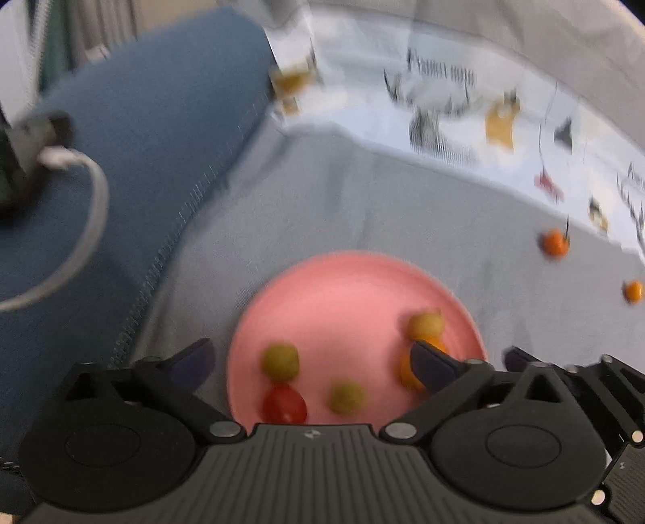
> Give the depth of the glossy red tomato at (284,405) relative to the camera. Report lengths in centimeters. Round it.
18 centimeters
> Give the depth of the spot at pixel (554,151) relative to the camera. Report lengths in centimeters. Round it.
42 centimeters
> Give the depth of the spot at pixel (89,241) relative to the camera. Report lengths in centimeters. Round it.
10 centimeters
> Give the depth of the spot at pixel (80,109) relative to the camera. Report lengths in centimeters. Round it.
14 centimeters
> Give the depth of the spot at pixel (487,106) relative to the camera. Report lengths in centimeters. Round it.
41 centimeters
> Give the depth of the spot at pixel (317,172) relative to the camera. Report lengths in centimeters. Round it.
33 centimeters
